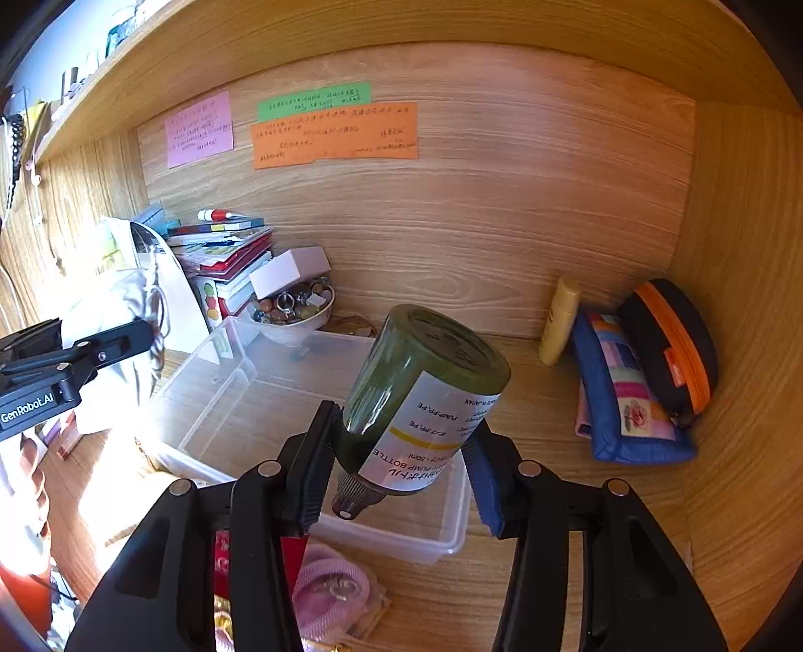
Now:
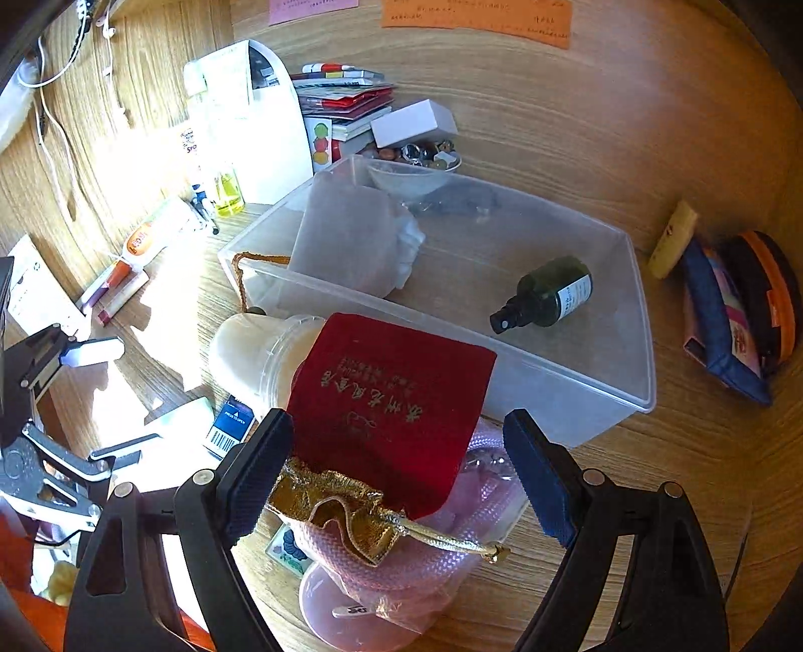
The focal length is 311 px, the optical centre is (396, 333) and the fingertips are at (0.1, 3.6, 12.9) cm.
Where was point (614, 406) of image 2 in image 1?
[423, 549]
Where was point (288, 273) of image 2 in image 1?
[175, 452]
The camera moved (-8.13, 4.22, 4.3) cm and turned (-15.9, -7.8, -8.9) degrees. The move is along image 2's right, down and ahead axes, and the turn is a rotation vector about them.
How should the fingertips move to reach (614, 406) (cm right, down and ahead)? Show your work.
Same point in image 1: (423, 549)
Lens distortion: too large to triangulate
Depth ≈ 11.7 cm
Right of the camera ≈ 10.3 cm
Down from the camera ≈ 3.4 cm
Offset = (right, down, depth) - fingertips = (10.3, 3.4, 11.7) - (0.1, 3.6, 12.9) = (10.2, -0.2, -1.2) cm
If I closed now, would that point be between the fingertips? no
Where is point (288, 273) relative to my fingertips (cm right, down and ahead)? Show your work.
Same point in image 1: (175, 452)
Lens distortion: too large to triangulate
Depth ≈ 15.4 cm
Right of the camera ≈ -5.7 cm
Down from the camera ≈ -3.2 cm
Offset = (right, down, depth) - fingertips = (-5.7, -3.2, 15.4) - (0.1, 3.6, 12.9) = (-5.8, -6.8, 2.5) cm
If I closed now, would that point be between the fingertips? no
